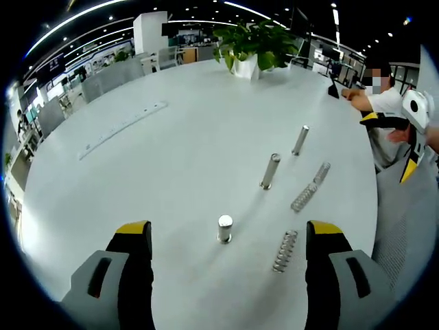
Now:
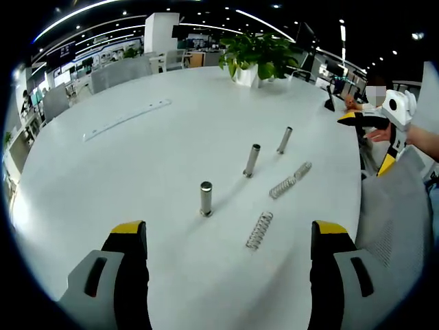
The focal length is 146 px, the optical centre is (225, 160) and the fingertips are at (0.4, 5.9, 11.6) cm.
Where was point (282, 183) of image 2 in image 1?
[303, 192]
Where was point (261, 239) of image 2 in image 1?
[287, 261]
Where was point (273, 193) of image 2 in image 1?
[295, 206]
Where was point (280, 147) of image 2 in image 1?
[296, 148]
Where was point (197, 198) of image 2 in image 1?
[214, 223]
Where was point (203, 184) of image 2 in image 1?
[221, 220]
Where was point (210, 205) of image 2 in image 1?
[230, 233]
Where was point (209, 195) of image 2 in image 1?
[229, 229]
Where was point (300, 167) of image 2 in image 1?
[319, 170]
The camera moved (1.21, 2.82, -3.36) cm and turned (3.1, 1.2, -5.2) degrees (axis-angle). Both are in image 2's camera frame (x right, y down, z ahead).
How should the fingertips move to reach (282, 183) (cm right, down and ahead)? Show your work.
Same point in image 1: (303, 192)
Lens distortion: too large to triangulate
Depth by eye ≈ 21.5 cm
Right of the camera ≈ 8.9 cm
Down from the camera ≈ 3.6 cm
From the fingertips = (right, down, depth) - fingertips = (8.9, 3.6, 21.5) - (0.4, 5.9, 11.6) = (8.5, -2.3, 9.9) cm
If I closed now, would that point be between the fingertips? no
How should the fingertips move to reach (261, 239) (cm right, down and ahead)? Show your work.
Same point in image 1: (287, 261)
Lens distortion: too large to triangulate
Depth by eye ≈ 15.5 cm
Right of the camera ≈ 4.4 cm
Down from the camera ≈ 9.7 cm
From the fingertips = (right, down, depth) - fingertips = (4.4, 9.7, 15.5) - (0.4, 5.9, 11.6) = (4.0, 3.8, 3.9) cm
If I closed now, would that point be between the fingertips? no
